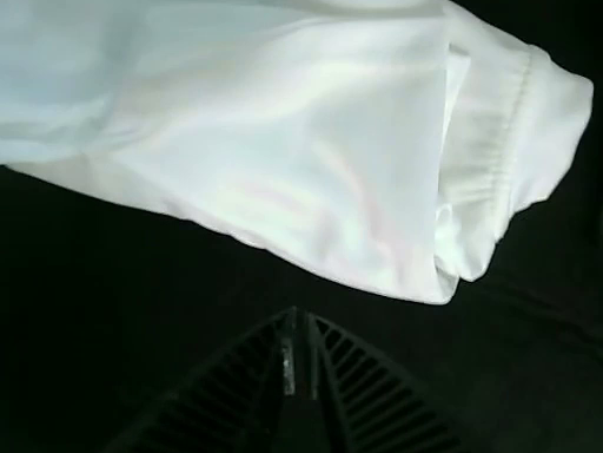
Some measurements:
(1) Tell me which of point <332, 223> and point <48, 301> sits nearer to the lens.
Solution: point <332, 223>
(2) camera to the white shirt at <249, 120> distance pls
I need it in cm. Leave out the unit.
Solution: 18.1
(3) How much greater is the camera distance to point <317, 284> than to point <552, 132>? I need it in cm. Leave out the unit.
Solution: 3.3
(4) At what distance from the camera does point <270, 136> appear? I need it in cm. Leave out the unit.
Solution: 18.3
